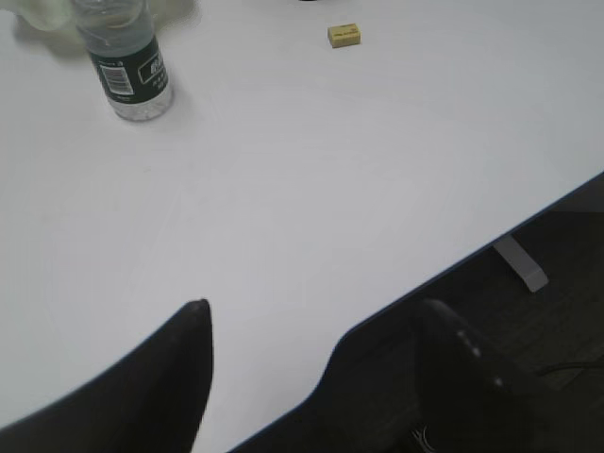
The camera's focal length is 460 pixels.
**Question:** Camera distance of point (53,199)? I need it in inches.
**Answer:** Maybe 15.2 inches.

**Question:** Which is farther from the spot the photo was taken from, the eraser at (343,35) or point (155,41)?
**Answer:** It's the eraser at (343,35).

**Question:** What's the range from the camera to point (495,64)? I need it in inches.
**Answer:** I'd estimate 19.2 inches.

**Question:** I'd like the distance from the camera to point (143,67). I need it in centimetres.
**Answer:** About 38.9 centimetres from the camera.

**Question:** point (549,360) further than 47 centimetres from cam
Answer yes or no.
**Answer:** yes

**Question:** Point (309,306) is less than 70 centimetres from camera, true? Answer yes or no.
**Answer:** yes

